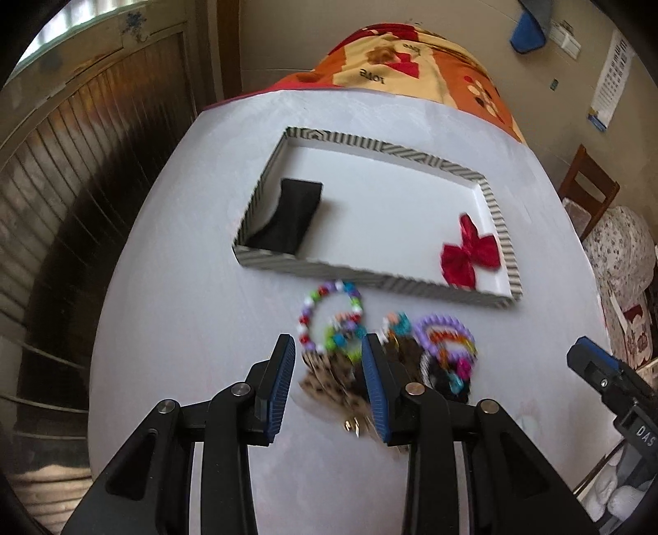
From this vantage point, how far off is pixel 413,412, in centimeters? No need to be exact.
approx. 7cm
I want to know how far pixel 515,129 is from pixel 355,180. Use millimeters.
approx. 562mm
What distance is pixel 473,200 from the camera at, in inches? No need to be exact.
approx. 14in
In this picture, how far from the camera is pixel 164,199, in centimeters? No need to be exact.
approx. 28cm
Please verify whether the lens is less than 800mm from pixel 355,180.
yes
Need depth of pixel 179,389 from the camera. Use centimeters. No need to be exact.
approx. 19cm
